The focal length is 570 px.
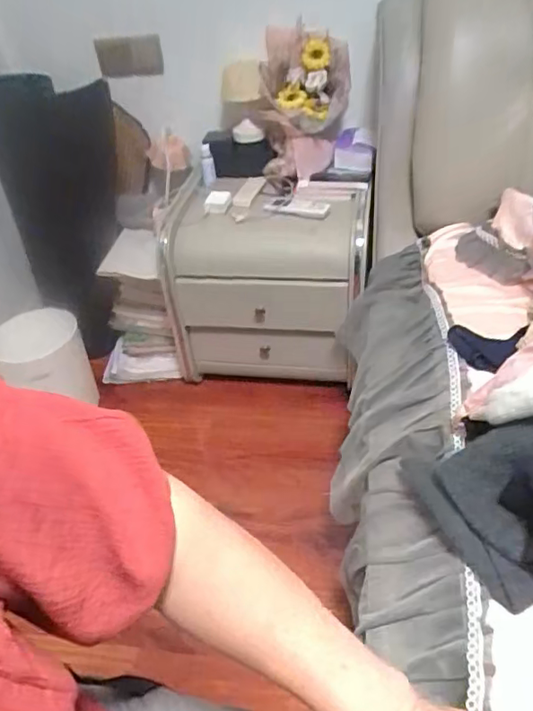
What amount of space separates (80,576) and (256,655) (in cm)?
12.5

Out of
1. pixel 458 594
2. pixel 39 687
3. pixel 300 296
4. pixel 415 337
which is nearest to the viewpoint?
pixel 39 687

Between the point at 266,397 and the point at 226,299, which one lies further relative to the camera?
the point at 266,397

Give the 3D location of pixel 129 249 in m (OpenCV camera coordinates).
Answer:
(-0.376, -0.292, 1.561)

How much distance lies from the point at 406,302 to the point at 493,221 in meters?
0.24

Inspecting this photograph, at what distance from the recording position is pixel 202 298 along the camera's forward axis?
1.34 metres

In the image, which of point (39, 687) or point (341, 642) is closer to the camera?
point (39, 687)

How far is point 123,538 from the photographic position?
0.32 meters

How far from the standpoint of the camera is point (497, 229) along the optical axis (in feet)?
3.41

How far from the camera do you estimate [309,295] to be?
128.9 cm

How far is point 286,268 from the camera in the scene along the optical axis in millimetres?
1271

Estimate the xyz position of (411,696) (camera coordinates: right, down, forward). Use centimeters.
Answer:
(9.2, 21.5, 36.0)

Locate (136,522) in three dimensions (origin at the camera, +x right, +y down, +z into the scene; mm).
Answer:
(-75, 96, 330)

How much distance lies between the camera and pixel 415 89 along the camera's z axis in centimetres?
123.6

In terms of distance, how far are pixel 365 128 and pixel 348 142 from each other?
5.7 centimetres

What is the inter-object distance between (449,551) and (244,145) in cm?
117.0

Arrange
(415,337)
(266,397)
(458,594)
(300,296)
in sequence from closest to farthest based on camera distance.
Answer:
(458,594) → (415,337) → (300,296) → (266,397)

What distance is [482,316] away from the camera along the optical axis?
0.96 meters

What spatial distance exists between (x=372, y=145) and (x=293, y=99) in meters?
0.23

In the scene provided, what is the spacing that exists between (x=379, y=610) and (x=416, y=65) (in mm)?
1026

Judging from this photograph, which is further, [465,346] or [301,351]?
[301,351]

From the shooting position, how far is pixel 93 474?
0.32 meters

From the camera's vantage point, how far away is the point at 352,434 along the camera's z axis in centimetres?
100.4
